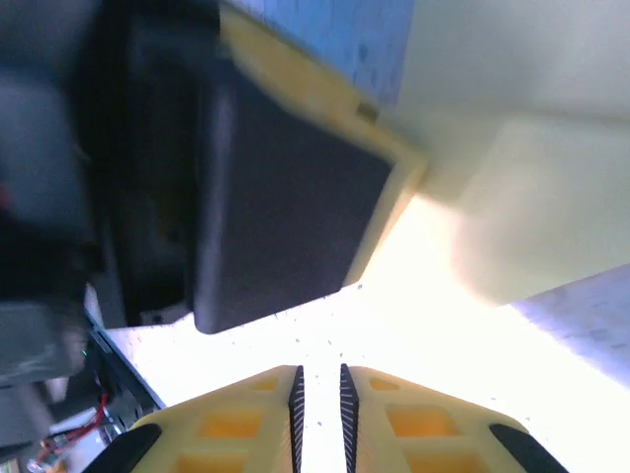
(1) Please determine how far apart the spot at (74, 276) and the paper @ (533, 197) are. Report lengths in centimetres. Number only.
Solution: 10.3
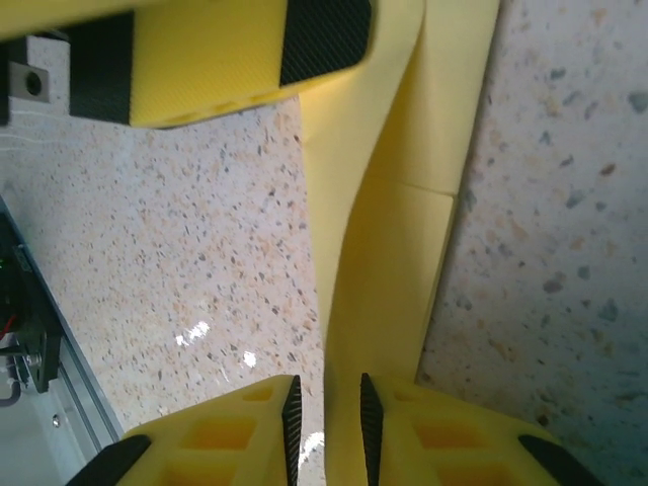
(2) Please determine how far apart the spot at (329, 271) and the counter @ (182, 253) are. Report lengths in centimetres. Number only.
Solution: 8.3
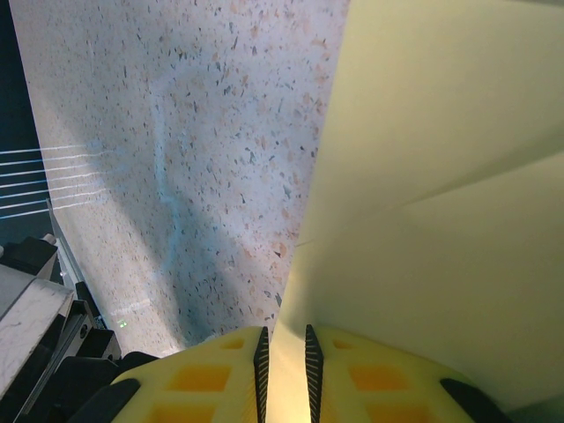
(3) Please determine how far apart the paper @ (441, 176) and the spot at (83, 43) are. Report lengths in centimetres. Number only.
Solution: 23.6
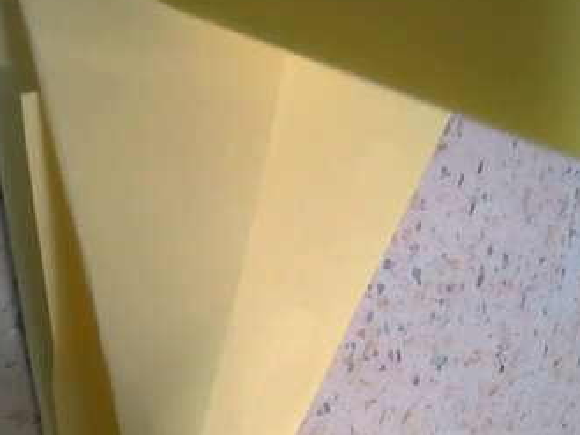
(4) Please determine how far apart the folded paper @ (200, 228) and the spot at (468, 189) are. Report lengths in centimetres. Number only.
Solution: 6.5
